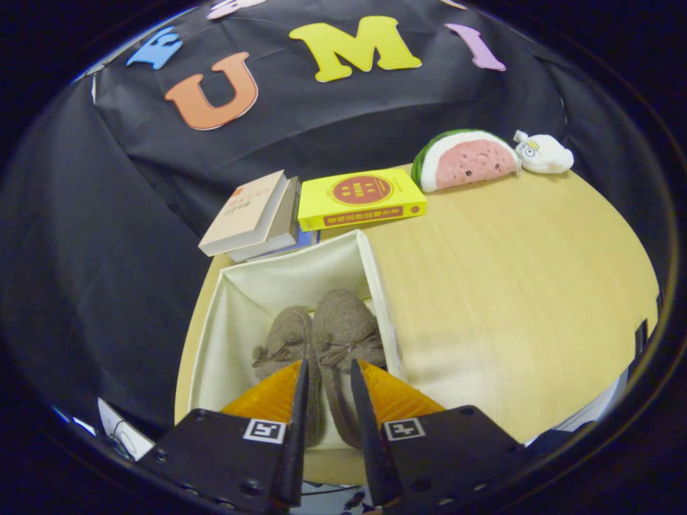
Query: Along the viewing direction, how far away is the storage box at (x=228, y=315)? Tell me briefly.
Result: 0.240 m or so.
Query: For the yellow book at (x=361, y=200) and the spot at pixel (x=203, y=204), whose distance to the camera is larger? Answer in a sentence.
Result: It would be the spot at pixel (x=203, y=204).
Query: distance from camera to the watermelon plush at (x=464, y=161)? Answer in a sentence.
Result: That's 0.420 m.
